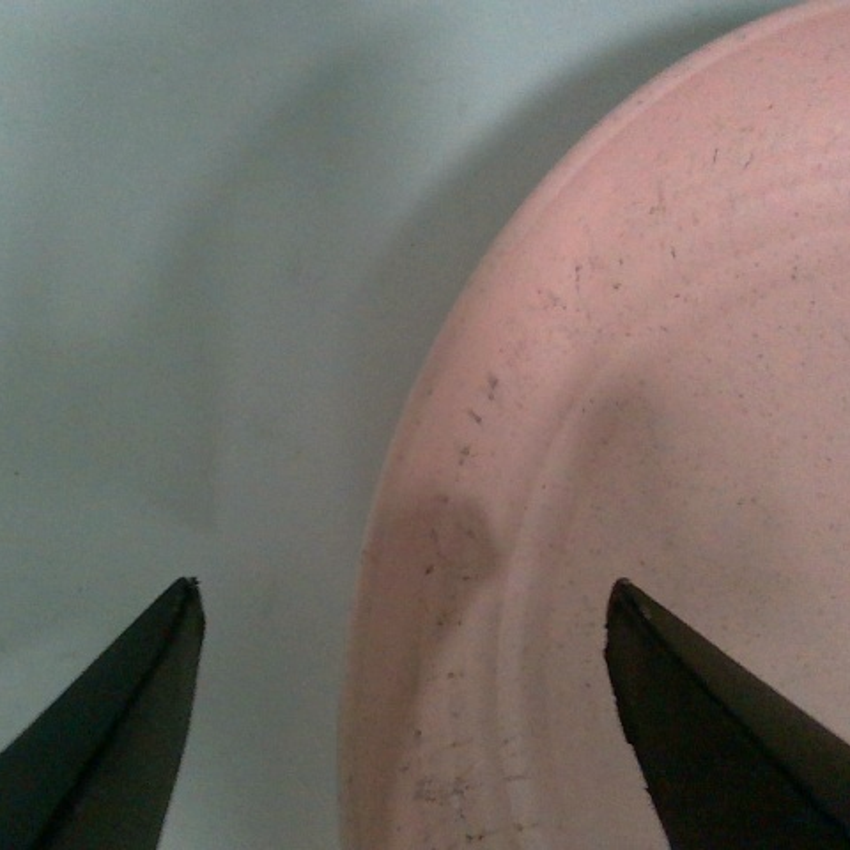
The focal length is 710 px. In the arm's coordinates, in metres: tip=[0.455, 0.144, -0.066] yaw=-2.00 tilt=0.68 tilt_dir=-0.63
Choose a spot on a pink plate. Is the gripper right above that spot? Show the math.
Pink plate: at (650, 402)
Spot straight below the gripper: (384, 583)
Error right in the image: about 0.050 m
Error up in the image: about 0.032 m
Image right, in the arm's axes = (cos(yaw), sin(yaw)) = (cos(-2.00), sin(-2.00)) = (-0.416, -0.909)
Image up, in the arm's axes = (-sin(yaw), cos(yaw)) = (0.909, -0.416)
Move = error right * image right + error up * image up = 0.050 * (-0.416, -0.909) + 0.032 * (0.909, -0.416) = (0.008, -0.059) m
New position = tip + move = (0.455, 0.144) + (0.008, -0.059) = (0.463, 0.085) m
Distance to move = sqrt(0.008^2 + (-0.059)^2) = 0.060 m
Lined up (within 0.02 m)? 0.060 >= 0.02, so no
